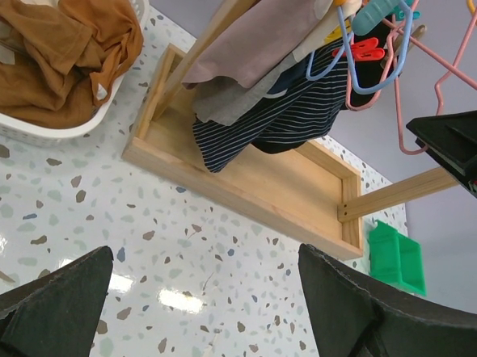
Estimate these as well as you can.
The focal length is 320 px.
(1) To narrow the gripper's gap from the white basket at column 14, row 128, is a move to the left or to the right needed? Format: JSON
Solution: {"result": "left"}
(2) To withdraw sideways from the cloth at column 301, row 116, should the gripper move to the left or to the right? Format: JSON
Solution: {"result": "left"}
